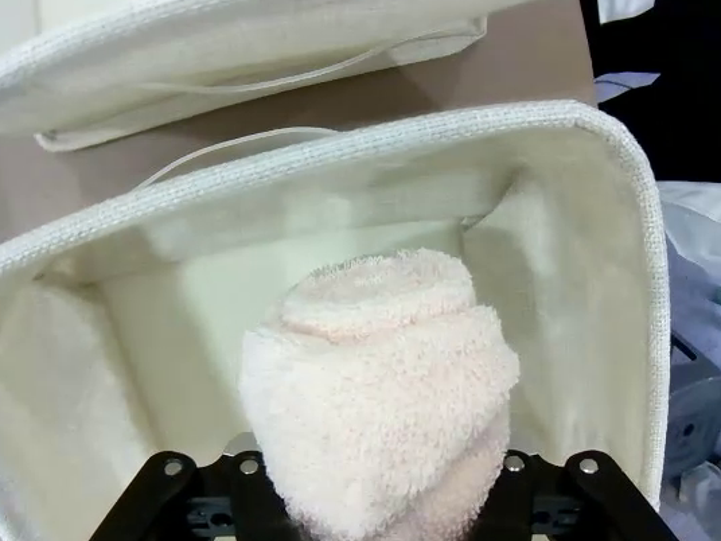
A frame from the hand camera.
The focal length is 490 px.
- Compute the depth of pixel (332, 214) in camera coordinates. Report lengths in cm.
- 20.7 cm
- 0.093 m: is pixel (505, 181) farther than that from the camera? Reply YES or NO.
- YES
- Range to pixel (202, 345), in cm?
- 22.3 cm
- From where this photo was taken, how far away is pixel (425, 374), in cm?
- 9.4 cm
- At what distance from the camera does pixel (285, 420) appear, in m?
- 0.093 m
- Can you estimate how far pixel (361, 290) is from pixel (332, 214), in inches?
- 4.1 in
